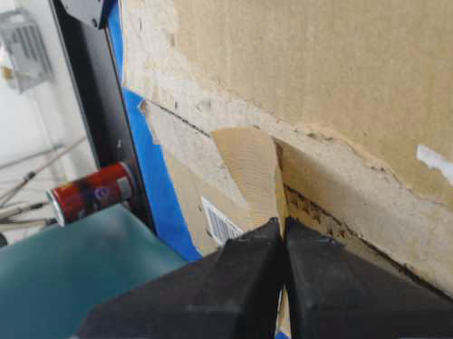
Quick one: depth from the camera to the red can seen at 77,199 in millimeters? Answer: around 775 millimeters
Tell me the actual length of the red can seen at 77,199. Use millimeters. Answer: around 111 millimeters
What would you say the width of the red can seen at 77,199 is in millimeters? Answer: around 50 millimeters
